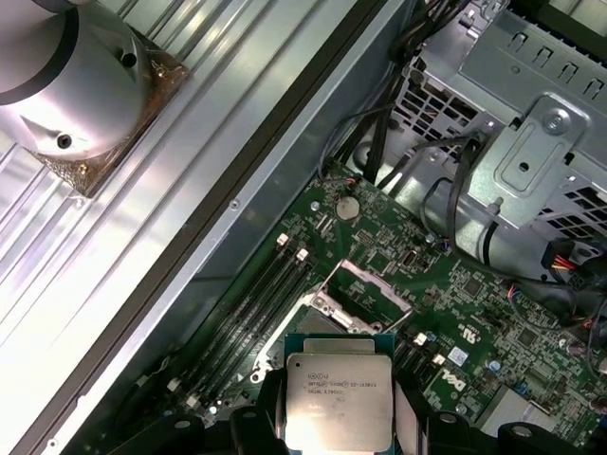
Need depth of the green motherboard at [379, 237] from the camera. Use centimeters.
32 cm.
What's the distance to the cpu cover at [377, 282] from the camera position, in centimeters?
31 cm.
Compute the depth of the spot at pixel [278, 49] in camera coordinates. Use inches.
14 in.
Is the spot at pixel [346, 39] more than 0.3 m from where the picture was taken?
No.
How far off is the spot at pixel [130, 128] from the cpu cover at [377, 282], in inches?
11 in.
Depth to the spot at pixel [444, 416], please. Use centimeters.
11 cm.
